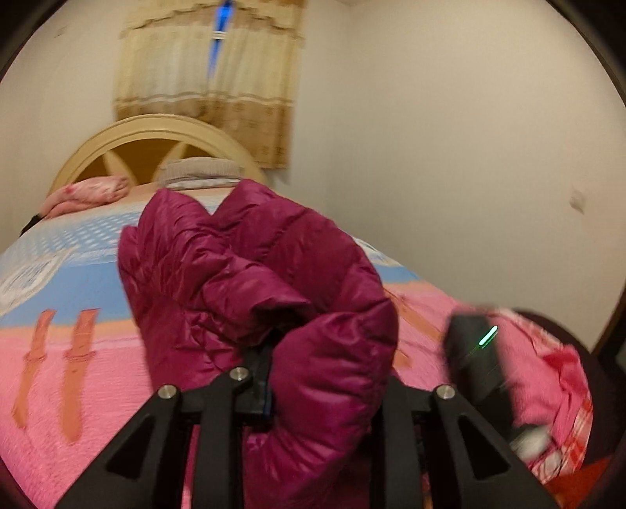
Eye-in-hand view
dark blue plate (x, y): No dark blue plate visible
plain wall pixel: [470, 157]
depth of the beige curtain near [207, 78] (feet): 4.1
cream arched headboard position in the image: [157, 133]
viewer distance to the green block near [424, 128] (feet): Not visible
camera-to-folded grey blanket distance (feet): 4.4
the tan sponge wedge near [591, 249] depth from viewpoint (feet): Tan sponge wedge not found
